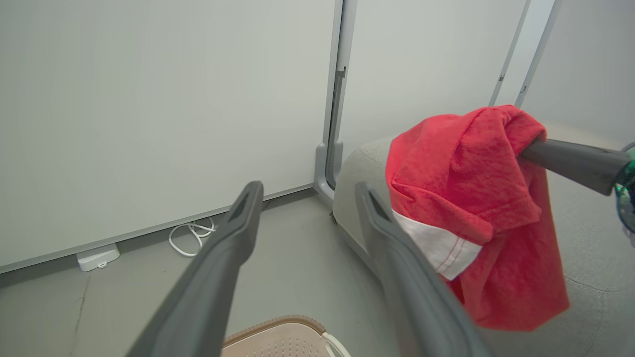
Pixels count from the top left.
* **pixel x=311, y=71 range from camera:** 73.6 centimeters
* **camera range to pixel x=240, y=69:** 62.6 centimeters
* **pixel x=95, y=280 distance from viewpoint:** 59.9 centimeters
* **pixel x=513, y=299 vs pixel x=305, y=108 farther:** pixel x=305, y=108
